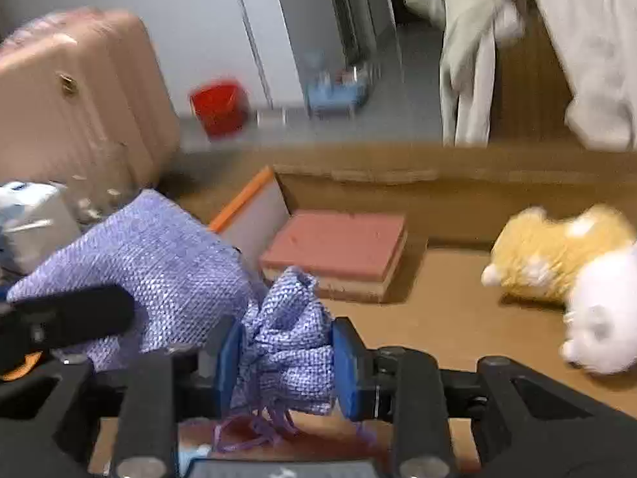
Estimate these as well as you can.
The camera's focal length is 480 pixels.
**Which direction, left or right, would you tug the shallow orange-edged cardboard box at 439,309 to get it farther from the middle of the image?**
Right

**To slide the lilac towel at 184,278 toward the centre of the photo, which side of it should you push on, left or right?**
Left

